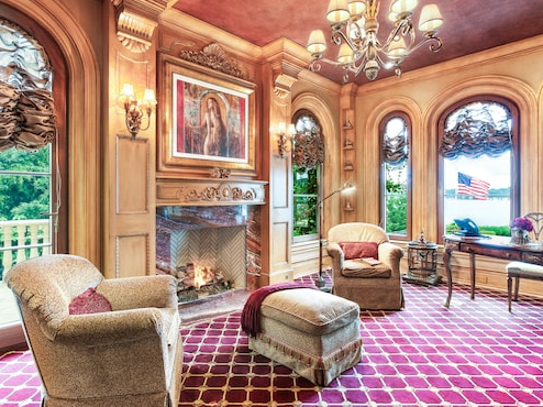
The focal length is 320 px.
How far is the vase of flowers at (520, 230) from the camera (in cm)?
331.8
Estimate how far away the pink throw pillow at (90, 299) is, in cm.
203.3
